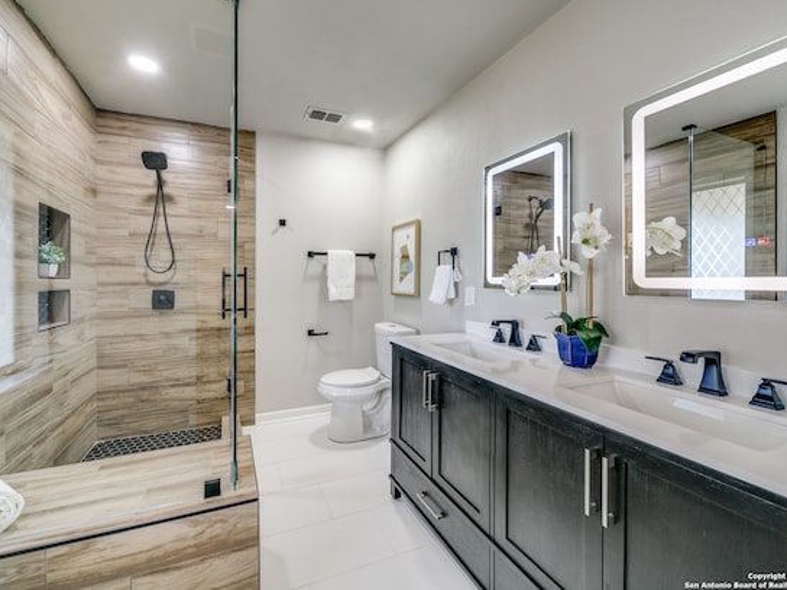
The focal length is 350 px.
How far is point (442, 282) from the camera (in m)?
2.30
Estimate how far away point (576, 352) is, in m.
1.37
